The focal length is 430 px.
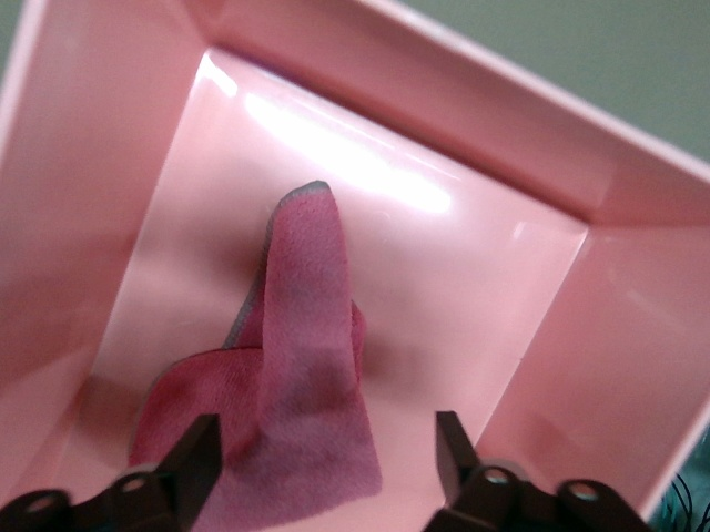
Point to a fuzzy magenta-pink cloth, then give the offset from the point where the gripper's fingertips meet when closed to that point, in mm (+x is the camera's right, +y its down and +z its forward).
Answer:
(300, 378), offset (-13, -14, 14)

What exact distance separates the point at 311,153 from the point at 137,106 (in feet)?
0.263

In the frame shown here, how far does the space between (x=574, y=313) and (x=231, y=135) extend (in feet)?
0.660

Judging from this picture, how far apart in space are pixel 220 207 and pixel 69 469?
17.5cm

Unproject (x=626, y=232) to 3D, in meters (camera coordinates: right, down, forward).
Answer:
(0.136, -0.018, 0.215)

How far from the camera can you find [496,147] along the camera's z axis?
192mm

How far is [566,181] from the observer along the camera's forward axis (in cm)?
19.6

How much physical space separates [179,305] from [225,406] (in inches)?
2.51

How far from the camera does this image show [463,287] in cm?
24.0

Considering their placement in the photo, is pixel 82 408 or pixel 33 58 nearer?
pixel 33 58

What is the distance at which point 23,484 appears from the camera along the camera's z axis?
21.7cm

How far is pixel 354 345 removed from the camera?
0.223 m

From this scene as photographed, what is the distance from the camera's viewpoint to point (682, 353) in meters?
0.166

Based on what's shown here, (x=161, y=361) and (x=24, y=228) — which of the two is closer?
(x=24, y=228)

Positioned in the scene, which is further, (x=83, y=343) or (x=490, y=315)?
(x=490, y=315)

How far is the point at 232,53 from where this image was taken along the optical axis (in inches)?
8.06

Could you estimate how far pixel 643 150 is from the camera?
0.437ft

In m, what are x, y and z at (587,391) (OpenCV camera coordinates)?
(0.109, 0.059, 0.202)
